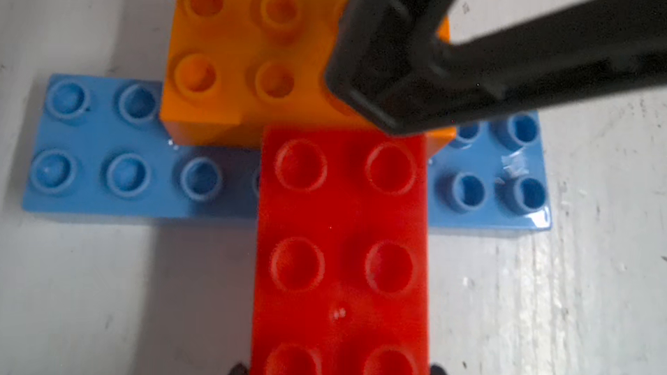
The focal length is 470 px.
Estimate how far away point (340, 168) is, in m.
0.092
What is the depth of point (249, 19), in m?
0.100
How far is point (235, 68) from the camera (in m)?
0.097
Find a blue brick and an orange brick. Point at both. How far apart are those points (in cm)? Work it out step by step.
Blue brick: at (108, 163), depth ≈ 10.6 cm
Orange brick: at (252, 38), depth ≈ 9.9 cm
Gap in the image plane ≈ 4.2 cm
Depth gap = 10.6 − 9.9 = 0.7 cm
Distance = √(gap in the image plane² + depth gap²) = √(4.2² + 0.7²) = 4.3 cm
